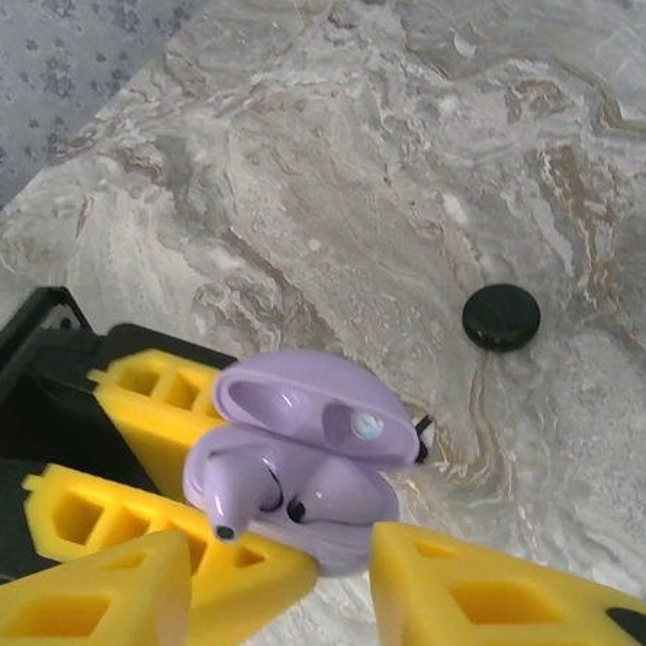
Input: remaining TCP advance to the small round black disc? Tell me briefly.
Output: Looks like 27.3 cm.
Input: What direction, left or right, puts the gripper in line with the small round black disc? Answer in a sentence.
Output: Pretty sure it's right.
